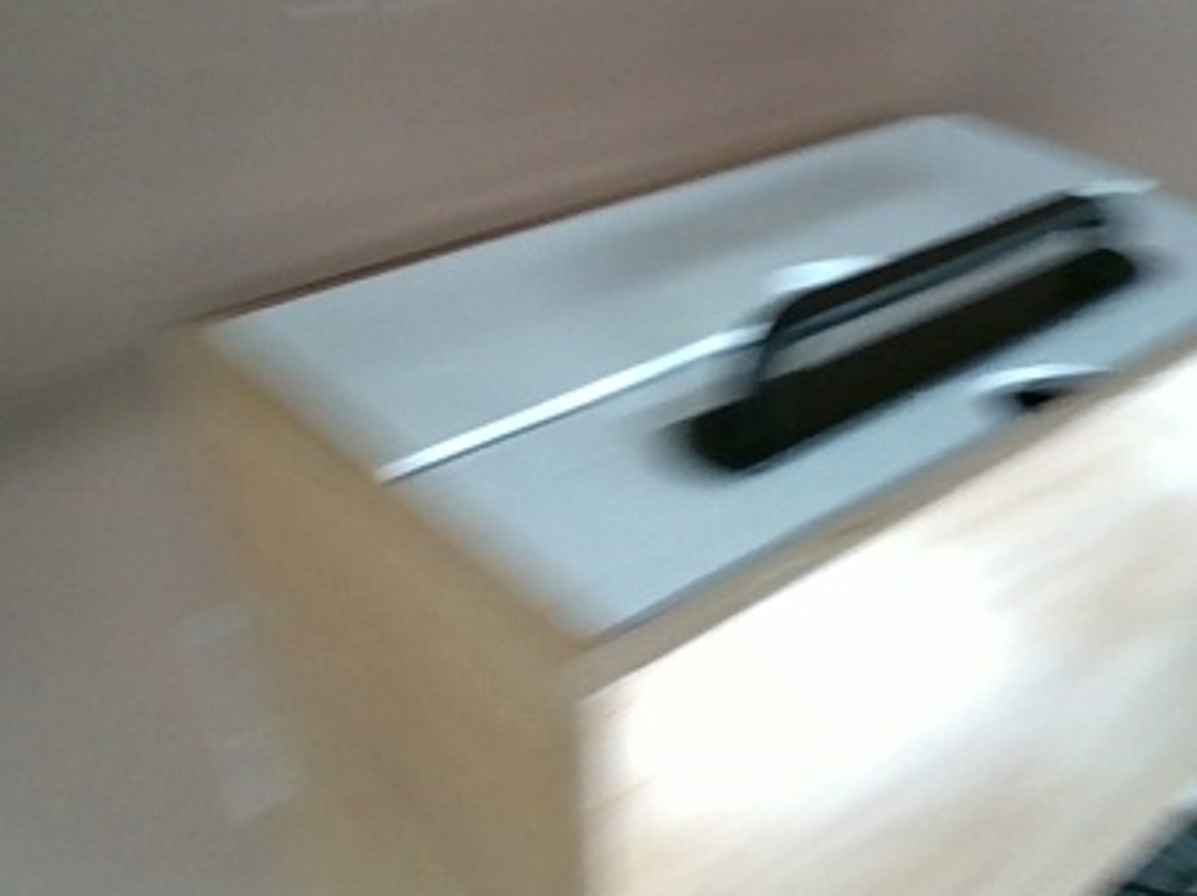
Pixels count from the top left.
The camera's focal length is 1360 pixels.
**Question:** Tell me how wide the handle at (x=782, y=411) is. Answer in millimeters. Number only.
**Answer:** 36

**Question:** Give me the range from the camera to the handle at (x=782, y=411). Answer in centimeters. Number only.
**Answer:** 35.6

